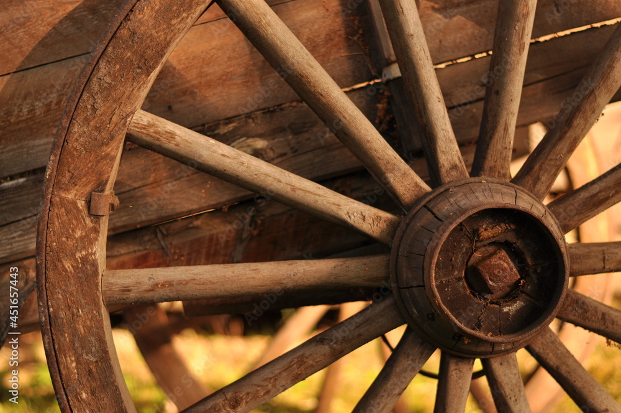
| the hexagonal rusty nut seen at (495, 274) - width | 2.2 inches |
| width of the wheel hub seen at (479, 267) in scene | 7.8 inches |
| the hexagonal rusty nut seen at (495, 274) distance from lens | 26.7 inches |
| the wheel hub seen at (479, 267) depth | 26.8 inches |
